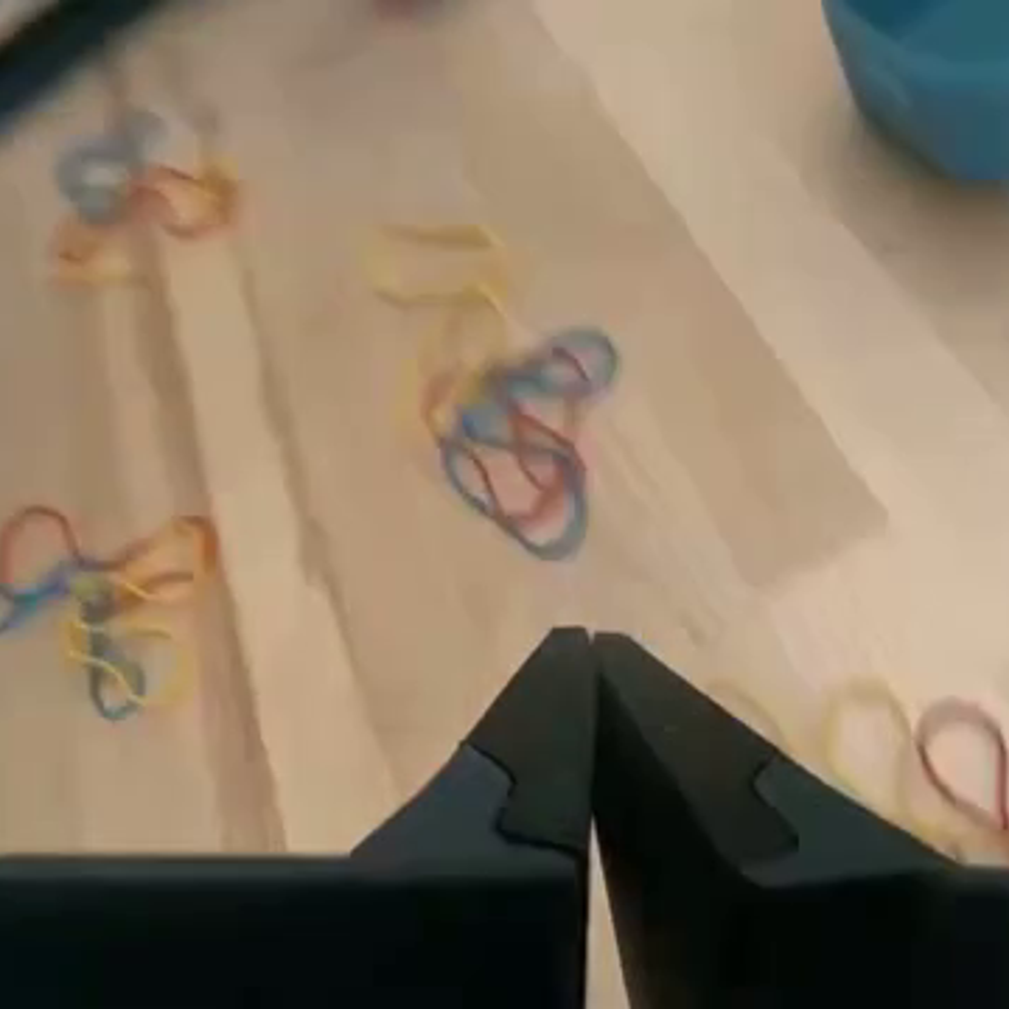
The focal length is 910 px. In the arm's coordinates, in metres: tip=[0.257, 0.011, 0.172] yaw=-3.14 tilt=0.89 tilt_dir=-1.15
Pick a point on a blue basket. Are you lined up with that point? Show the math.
Blue basket: at (990, 79)
Where the gripper would land if lowered vertically: (841, 814)
Gap right in the picture: about 0.077 m
Gap up in the picture: about 0.191 m
Picture right, in the arm's axes = (cos(yaw), sin(yaw)) = (cos(-3.14), sin(-3.14)) = (-1.000, -0.002)
Picture up, in the arm's axes = (-sin(yaw), cos(yaw)) = (0.002, -1.000)
Move = gap right * picture right + gap up * picture up = 0.077 * (-1.000, -0.002) + 0.191 * (0.002, -1.000) = (-0.077, -0.191) m
New position = tip + move = (0.257, 0.011) + (-0.077, -0.191) = (0.180, -0.180) m
Distance to move = sqrt((-0.077)^2 + (-0.191)^2) = 0.206 m
Lined up (within 0.02 m)? 0.206 >= 0.02, so no
